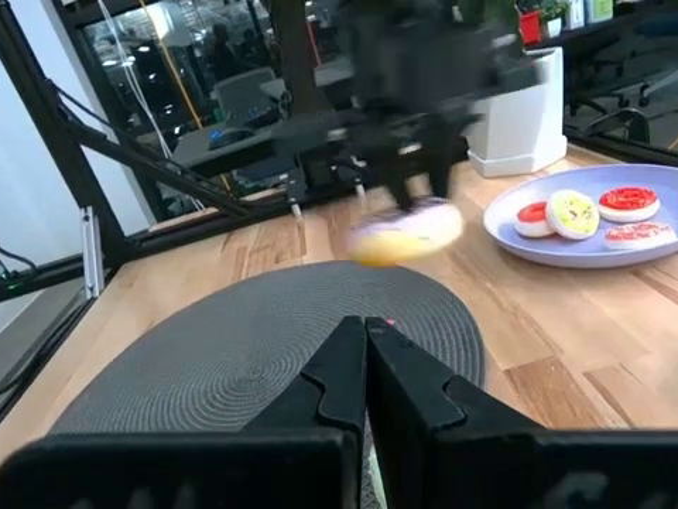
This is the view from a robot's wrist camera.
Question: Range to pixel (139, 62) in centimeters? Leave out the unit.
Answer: 328

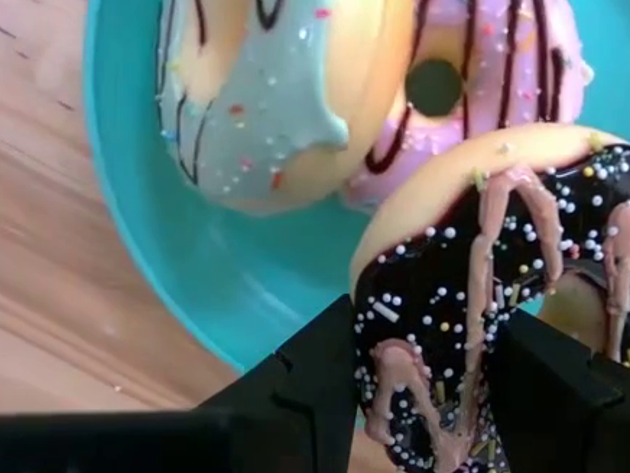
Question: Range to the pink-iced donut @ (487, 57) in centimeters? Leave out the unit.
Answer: 11

